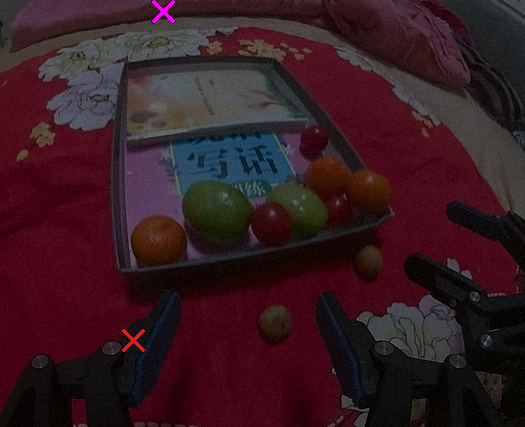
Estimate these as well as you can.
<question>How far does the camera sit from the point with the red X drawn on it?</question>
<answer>~76 mm.</answer>
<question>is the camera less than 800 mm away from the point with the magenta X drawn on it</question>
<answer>Yes.</answer>
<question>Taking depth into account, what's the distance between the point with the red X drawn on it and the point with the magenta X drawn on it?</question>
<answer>~716 mm.</answer>
